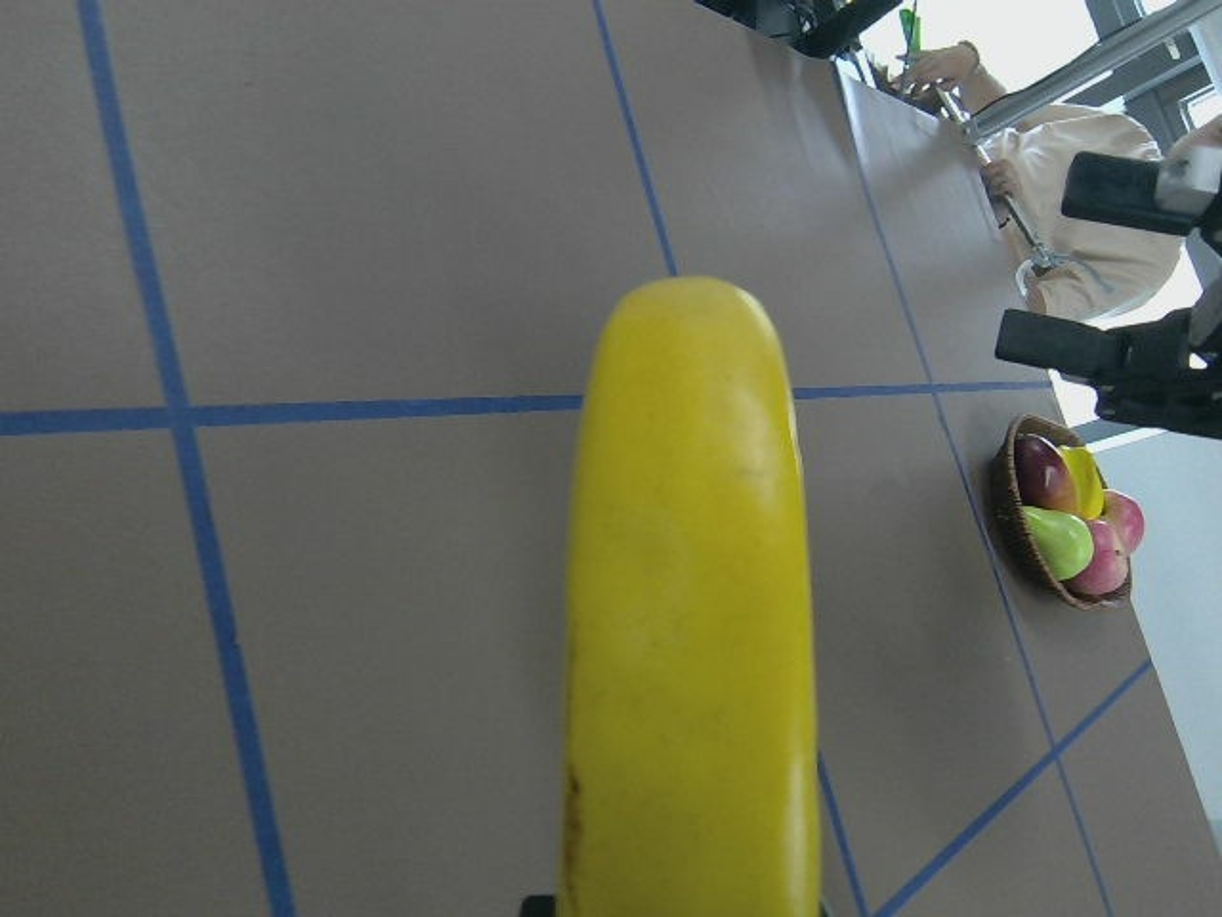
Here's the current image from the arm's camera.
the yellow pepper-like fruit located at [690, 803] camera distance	12.3 cm
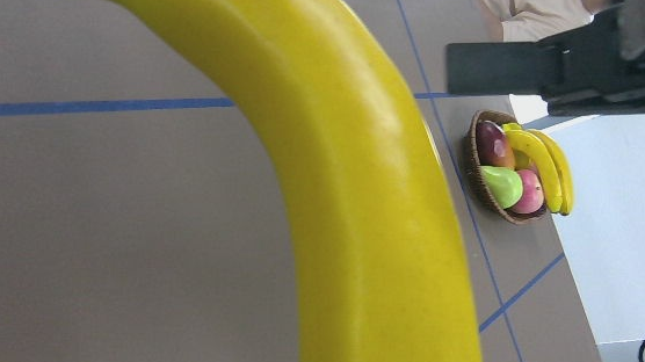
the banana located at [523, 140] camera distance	103.7 cm
